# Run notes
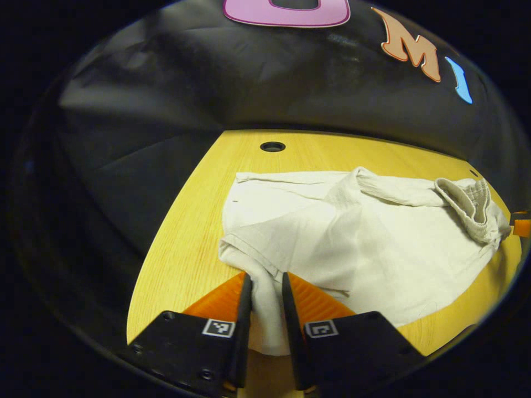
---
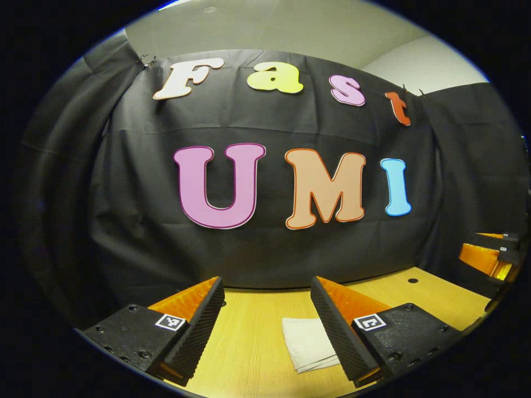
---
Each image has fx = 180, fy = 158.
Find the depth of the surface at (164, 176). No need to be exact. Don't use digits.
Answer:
Twenty-two inches.
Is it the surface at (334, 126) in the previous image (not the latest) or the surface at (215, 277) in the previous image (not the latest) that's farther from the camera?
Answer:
The surface at (334, 126) in the previous image (not the latest).
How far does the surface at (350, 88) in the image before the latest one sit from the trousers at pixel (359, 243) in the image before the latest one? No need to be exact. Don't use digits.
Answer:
Sixteen inches.
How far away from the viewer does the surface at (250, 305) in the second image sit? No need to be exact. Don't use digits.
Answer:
Twenty-one inches.
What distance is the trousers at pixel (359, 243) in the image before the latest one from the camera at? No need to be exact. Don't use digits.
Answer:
Six inches.
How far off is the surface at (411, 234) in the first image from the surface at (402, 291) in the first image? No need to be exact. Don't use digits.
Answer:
Three inches.
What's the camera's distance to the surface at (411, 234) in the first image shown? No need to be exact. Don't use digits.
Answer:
Six inches.
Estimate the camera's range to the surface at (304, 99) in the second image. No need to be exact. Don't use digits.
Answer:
Twenty-six inches.
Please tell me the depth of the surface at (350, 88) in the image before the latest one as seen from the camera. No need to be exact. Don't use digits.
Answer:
Twelve inches.
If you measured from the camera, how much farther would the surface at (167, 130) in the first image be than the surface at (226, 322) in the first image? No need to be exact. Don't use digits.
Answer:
Twelve inches.
